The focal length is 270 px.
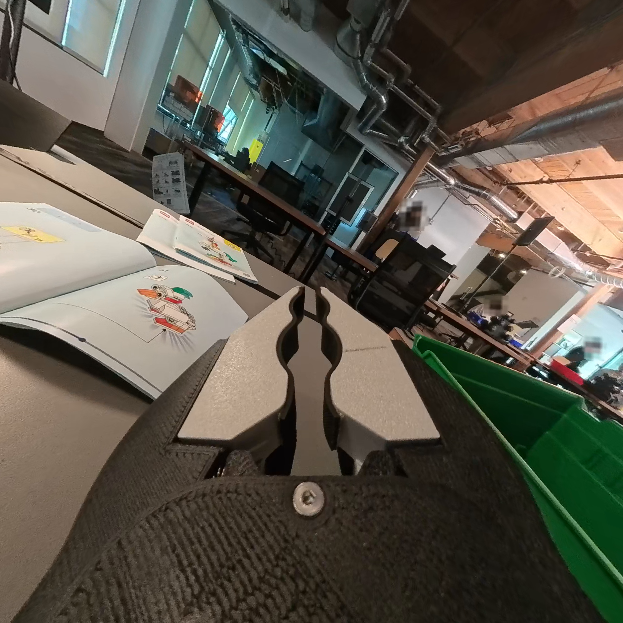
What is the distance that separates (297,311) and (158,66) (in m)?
5.701

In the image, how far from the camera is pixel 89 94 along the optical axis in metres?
3.615

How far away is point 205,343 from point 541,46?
172.37 inches

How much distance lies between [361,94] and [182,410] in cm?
541.7

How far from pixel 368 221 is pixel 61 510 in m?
4.881

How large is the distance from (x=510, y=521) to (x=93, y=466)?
15.8cm

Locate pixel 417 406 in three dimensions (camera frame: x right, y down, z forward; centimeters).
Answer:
(2.8, 2.6, 7.2)

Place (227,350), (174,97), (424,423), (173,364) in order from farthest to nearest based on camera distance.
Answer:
1. (174,97)
2. (173,364)
3. (227,350)
4. (424,423)

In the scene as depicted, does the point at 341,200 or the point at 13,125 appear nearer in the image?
the point at 13,125

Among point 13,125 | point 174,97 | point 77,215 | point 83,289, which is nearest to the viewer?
point 83,289

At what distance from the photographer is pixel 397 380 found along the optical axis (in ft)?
0.260

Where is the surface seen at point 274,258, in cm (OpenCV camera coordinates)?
(-46.1, -64.9, 330.2)

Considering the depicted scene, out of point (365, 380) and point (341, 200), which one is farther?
point (341, 200)

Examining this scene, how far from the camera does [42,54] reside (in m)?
2.899

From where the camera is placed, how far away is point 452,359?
268 millimetres

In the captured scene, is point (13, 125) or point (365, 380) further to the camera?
point (13, 125)

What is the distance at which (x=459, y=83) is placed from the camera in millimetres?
3691

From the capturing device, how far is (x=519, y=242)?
271.3cm

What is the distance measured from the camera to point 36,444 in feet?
0.385

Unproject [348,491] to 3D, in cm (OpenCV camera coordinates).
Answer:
(0.7, 3.4, 5.1)

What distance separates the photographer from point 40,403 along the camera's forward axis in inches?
5.16

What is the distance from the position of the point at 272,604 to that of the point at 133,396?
0.159 m

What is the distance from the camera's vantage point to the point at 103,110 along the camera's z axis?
3.923m
